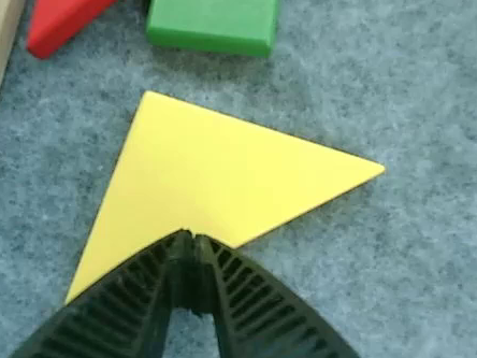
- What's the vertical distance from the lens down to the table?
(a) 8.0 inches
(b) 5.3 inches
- (b) 5.3 inches
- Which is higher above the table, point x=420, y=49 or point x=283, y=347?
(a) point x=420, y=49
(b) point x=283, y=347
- (b) point x=283, y=347
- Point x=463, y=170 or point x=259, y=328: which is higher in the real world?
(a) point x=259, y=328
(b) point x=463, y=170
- (a) point x=259, y=328
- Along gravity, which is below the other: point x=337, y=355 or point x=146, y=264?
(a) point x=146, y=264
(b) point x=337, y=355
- (a) point x=146, y=264
